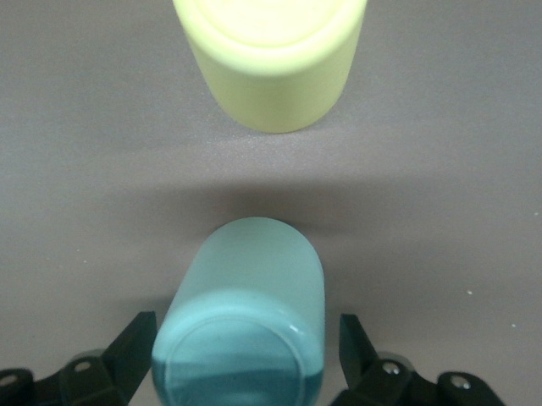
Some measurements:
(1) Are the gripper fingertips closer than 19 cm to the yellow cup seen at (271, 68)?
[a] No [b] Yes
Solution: [b]
